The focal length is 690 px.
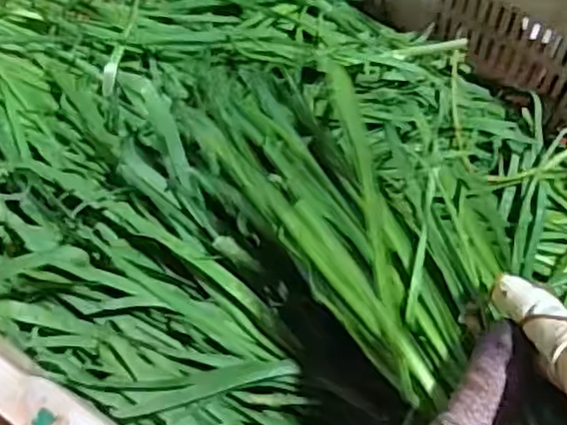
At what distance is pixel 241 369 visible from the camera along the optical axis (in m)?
0.43

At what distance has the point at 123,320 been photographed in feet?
1.50

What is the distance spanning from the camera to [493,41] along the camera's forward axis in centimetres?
59.5

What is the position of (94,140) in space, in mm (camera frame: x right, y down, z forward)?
(-132, -53, 503)

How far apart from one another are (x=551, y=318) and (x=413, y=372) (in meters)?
0.08

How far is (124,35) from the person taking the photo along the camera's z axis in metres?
0.53

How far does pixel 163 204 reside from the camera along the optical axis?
45.8cm

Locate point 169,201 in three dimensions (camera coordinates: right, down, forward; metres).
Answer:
(-0.072, -0.009, 0.456)

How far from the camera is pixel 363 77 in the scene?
22.10 inches

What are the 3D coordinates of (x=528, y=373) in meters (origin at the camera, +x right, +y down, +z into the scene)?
(0.105, 0.068, 0.293)

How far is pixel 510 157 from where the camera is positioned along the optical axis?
1.873ft

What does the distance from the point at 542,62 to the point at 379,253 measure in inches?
12.72

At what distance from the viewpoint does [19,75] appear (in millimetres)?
510

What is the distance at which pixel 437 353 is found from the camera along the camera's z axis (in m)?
0.33
